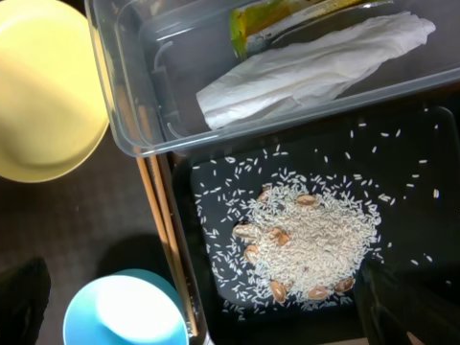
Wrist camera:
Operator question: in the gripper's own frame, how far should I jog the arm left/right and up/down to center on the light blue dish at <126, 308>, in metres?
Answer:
0.078 metres to the left and 0.198 metres down
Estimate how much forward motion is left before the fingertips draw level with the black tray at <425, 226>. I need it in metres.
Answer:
0.167 metres
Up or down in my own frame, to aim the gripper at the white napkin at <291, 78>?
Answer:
Up
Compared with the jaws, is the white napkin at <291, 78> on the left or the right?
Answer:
Right
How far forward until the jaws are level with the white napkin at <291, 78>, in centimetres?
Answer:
20.5 centimetres
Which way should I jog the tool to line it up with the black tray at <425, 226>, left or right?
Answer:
Right
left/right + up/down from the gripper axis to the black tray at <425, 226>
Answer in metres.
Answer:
0.209 metres to the right and 0.093 metres down
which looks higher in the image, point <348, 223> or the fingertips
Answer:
Point <348, 223>
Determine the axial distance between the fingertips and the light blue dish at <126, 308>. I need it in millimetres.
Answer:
167 millimetres
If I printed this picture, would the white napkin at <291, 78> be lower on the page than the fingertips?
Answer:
No
